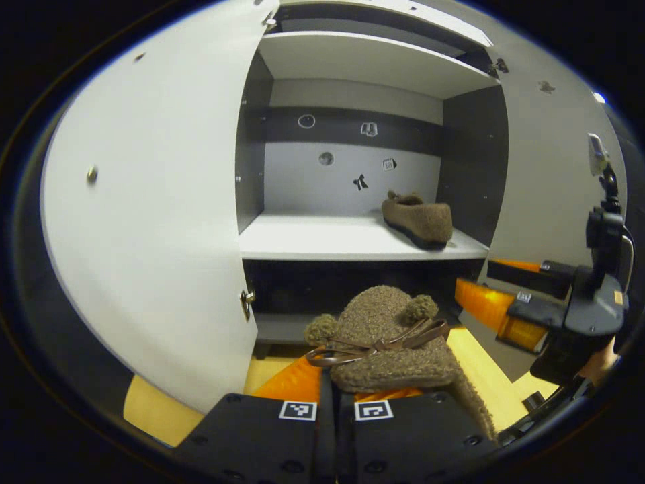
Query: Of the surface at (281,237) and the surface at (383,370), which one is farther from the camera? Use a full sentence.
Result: When the surface at (383,370) and the surface at (281,237) are compared by camera distance, the farther is the surface at (281,237).
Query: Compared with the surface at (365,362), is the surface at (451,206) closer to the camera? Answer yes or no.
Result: no
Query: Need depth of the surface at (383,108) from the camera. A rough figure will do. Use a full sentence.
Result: The camera sees the surface at (383,108) at a depth of 48 centimetres.
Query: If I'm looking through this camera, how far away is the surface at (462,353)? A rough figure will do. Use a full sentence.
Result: The z-distance from the camera to the surface at (462,353) is 43 centimetres.
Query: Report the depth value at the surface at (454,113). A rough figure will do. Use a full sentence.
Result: Along the camera's viewing axis, the surface at (454,113) is 42 centimetres out.
